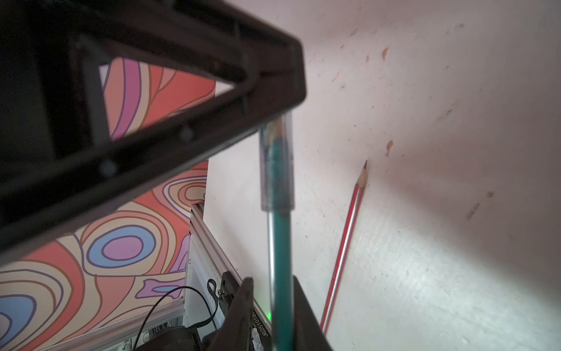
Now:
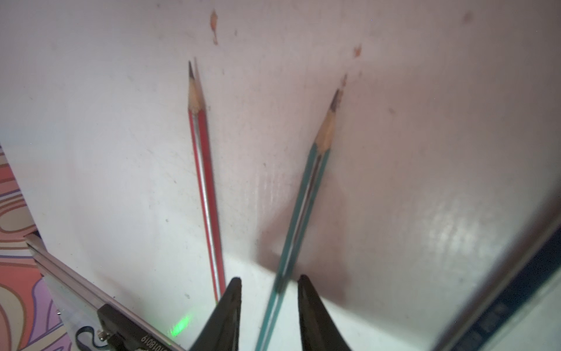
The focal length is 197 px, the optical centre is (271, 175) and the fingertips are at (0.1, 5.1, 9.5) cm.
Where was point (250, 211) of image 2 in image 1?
[376, 256]
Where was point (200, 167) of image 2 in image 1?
[349, 215]
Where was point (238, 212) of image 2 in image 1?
[367, 254]
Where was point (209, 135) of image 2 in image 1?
[362, 200]
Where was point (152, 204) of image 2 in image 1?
[299, 222]
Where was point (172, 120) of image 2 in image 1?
[338, 181]
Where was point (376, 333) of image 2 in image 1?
out of view
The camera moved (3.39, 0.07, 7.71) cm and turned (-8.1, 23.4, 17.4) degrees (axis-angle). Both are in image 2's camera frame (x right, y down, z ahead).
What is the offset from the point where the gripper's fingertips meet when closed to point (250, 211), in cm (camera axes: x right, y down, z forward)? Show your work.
Same point in image 1: (376, 256)
Lens distortion: small
Without the rotation = (376, 256) rotated by (8.1, -23.4, -17.4) degrees = (298, 199)
Shift in x = 298 - 250 = 48 px
Pixels from centre = 298 - 271 = 27 px
Depth = (focal length * move right - pixels from centre * move ahead) / shift = (197 * 3.39 - 27 * 7.71) / 48 = (667.83 - 208.17) / 48 = 459.66 / 48 = 9.6 cm
Right of the camera = (x - centre x) * depth / focal length = (250 - 271) * 9.6 / 197 = -1.0 cm
Down from the camera = (y - centre y) * depth / focal length = (211 - 175) * 9.6 / 197 = 1.8 cm
Offset = (right, down, depth) - fingertips = (-1.0, 1.8, 9.6) - (0.1, 5.1, 9.5) = (-1.1, -3.3, 0.1) cm
Is that point where the fingertips would close? no
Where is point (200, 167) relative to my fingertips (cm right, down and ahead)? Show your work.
Same point in image 1: (349, 215)
Lens distortion: small
Without the rotation = (349, 215) rotated by (8.1, -23.4, -17.4) degrees = (269, 174)
Shift in x = 269 - 200 = 69 px
Pixels from centre = 269 - 271 = -2 px
Depth = (focal length * move right - pixels from centre * move ahead) / shift = (197 * 3.39 - (-2) * 7.71) / 69 = (667.83 - (-15.42)) / 69 = 683.25 / 69 = 9.9 cm
Right of the camera = (x - centre x) * depth / focal length = (200 - 271) * 9.9 / 197 = -3.6 cm
Down from the camera = (y - centre y) * depth / focal length = (167 - 175) * 9.9 / 197 = -0.4 cm
Offset = (right, down, depth) - fingertips = (-3.6, -0.4, 9.9) - (0.1, 5.1, 9.5) = (-3.7, -5.5, 0.4) cm
Is that point where the fingertips would close? no
